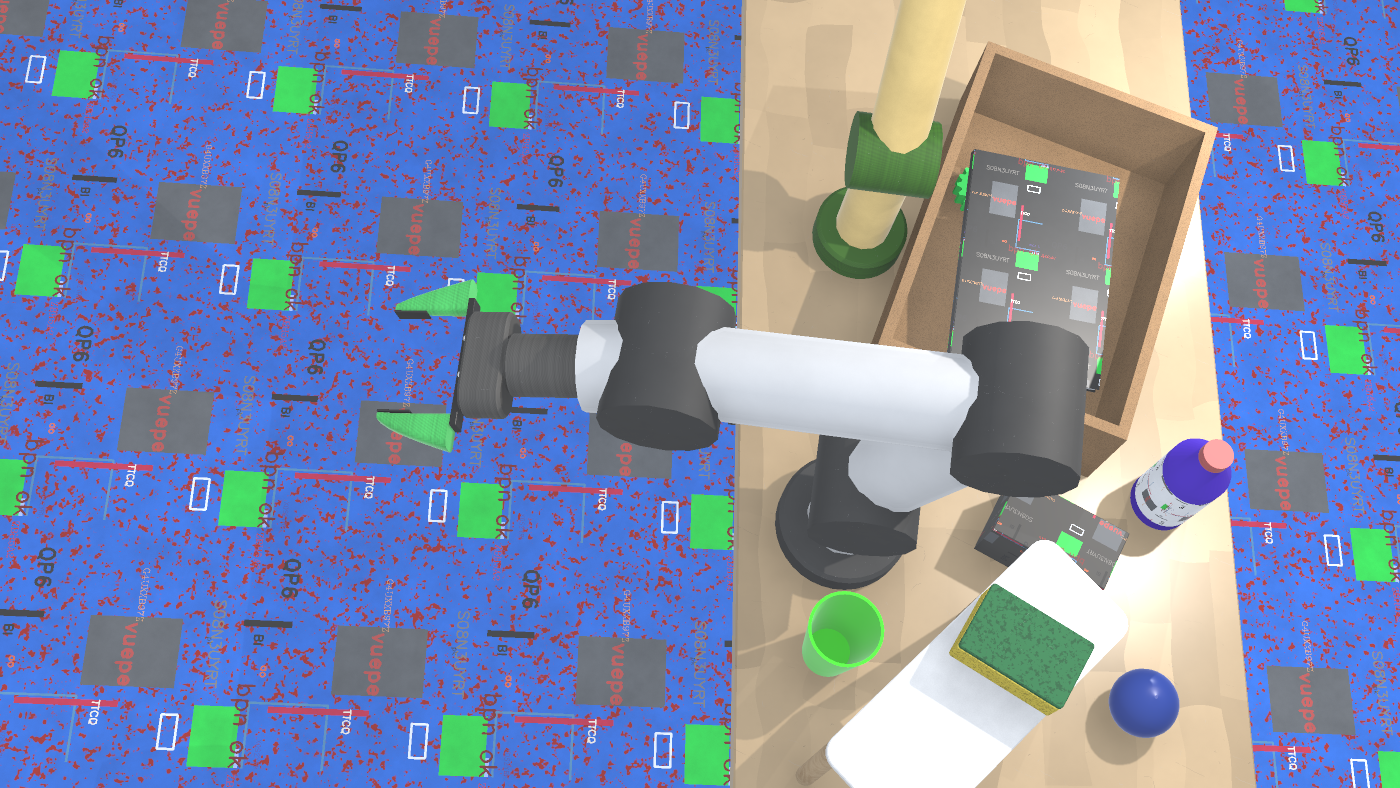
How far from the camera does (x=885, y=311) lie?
5.555 feet

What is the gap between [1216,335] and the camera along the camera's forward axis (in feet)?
8.663

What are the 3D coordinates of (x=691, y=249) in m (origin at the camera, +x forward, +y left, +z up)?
(2.600, 0.014, 0.231)

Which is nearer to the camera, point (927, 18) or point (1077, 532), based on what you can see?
point (927, 18)

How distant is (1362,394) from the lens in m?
2.629

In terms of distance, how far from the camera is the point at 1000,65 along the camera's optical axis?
174.8 centimetres

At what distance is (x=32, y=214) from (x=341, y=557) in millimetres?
736

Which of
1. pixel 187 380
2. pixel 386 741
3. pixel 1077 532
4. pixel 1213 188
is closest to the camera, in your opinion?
pixel 1077 532

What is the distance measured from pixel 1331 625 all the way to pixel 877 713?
1.400 meters

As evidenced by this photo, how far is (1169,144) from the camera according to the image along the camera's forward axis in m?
1.765

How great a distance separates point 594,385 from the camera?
1.346 metres

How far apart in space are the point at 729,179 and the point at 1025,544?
3.948ft

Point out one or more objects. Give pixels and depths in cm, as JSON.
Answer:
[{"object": "ball", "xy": [1144, 703], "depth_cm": 155.6}, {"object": "book", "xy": [1035, 250], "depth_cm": 170.8}]

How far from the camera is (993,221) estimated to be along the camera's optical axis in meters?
1.709

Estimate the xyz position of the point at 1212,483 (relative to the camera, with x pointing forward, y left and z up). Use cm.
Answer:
(157.7, -49.7, -8.7)

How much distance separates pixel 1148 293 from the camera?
1696mm

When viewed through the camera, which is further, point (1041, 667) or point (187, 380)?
point (187, 380)

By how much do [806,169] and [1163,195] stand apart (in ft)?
1.317
